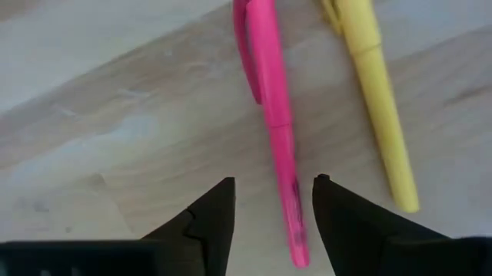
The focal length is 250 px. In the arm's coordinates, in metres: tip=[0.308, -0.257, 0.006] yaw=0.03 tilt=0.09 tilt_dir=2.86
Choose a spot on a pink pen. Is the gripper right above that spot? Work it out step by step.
Pink pen: pixel (270, 115)
Going straight down, the gripper lands at: (271, 167)
Offset right in the picture ≈ 0.000 m
Offset up in the picture ≈ 0.027 m
Picture right, in the arm's axes = (cos(yaw), sin(yaw)) = (cos(0.03), sin(0.03)) = (1.000, 0.030)
Picture up, in the arm's axes = (-sin(yaw), cos(yaw)) = (-0.030, 1.000)
Move = offset right * picture right + offset up * picture up = 0.000 * (1.000, 0.030) + 0.027 * (-0.030, 1.000) = (-0.001, 0.027) m
Goal = tip + move = (0.308, -0.257) + (-0.001, 0.027) = (0.307, -0.230) m
Distance to move = sqrt((-0.001)^2 + 0.027^2) = 0.027 m
Lined up (within 0.02 m)? 0.027 >= 0.02, so no
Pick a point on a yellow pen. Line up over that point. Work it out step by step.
Yellow pen: pixel (377, 100)
Going straight down, the gripper lands at: (271, 167)
Offset right in the picture ≈ 0.047 m
Offset up in the picture ≈ 0.035 m
Picture right, in the arm's axes = (cos(yaw), sin(yaw)) = (cos(0.03), sin(0.03)) = (1.000, 0.030)
Picture up, in the arm's axes = (-sin(yaw), cos(yaw)) = (-0.030, 1.000)
Move = offset right * picture right + offset up * picture up = 0.047 * (1.000, 0.030) + 0.035 * (-0.030, 1.000) = (0.046, 0.036) m
Goal = tip + move = (0.308, -0.257) + (0.046, 0.036) = (0.354, -0.221) m
Distance to move = sqrt(0.046^2 + 0.036^2) = 0.058 m
Lined up before moving (within 0.02 m)? 0.058 >= 0.02, so no
